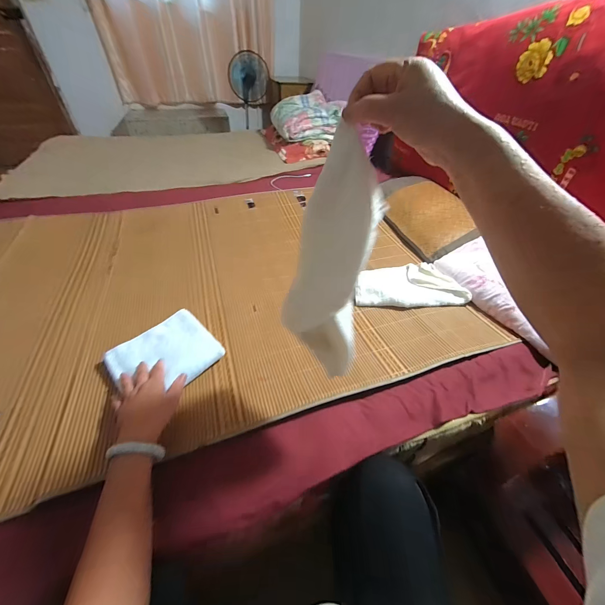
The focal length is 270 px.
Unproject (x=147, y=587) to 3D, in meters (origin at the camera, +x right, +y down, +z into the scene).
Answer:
(-0.184, 0.338, 0.318)

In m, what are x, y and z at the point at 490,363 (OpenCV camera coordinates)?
(0.427, 0.138, 0.609)

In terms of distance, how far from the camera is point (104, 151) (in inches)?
54.37

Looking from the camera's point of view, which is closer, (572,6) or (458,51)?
(572,6)

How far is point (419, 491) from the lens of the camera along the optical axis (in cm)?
44.4

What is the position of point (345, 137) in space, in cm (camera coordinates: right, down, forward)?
(4.6, -17.9, 29.0)

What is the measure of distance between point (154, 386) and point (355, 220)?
0.428m

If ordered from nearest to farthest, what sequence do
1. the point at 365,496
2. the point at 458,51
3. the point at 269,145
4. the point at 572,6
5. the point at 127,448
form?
1. the point at 127,448
2. the point at 365,496
3. the point at 572,6
4. the point at 458,51
5. the point at 269,145

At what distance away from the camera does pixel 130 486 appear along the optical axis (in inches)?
13.39

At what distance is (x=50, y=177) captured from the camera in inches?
49.65

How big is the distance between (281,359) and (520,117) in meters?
1.077

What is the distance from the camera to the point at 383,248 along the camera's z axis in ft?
3.261

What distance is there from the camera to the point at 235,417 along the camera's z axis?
0.496m

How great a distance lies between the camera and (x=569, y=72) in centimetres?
73.7

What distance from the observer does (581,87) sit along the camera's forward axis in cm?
72.2

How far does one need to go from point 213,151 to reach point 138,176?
1.468 ft

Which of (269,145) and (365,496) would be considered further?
(269,145)

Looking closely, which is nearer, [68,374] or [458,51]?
[68,374]

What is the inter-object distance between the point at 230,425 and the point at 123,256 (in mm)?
687

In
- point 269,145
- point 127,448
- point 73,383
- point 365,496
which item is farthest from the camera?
point 269,145

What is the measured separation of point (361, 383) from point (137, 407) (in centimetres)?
40.7

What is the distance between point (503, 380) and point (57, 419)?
2.910 ft

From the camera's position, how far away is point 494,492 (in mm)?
555
